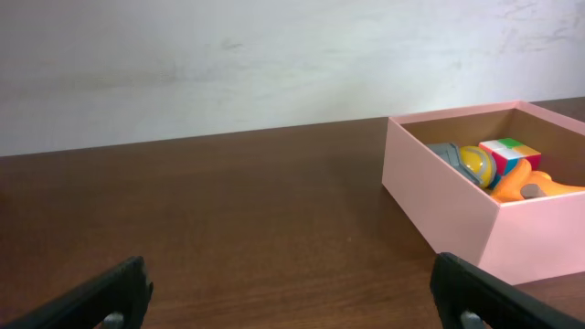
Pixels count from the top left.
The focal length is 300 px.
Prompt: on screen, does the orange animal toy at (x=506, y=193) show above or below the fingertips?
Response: above

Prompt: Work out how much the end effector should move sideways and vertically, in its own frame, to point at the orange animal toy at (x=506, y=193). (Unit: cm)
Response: right by 20.8; down by 7.8

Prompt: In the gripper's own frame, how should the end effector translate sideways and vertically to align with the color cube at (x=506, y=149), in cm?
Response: right by 27.8; down by 7.8

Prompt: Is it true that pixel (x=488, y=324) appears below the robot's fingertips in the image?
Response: yes

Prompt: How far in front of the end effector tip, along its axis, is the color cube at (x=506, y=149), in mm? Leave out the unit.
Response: 283

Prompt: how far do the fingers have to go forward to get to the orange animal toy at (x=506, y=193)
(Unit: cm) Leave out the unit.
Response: 17.4

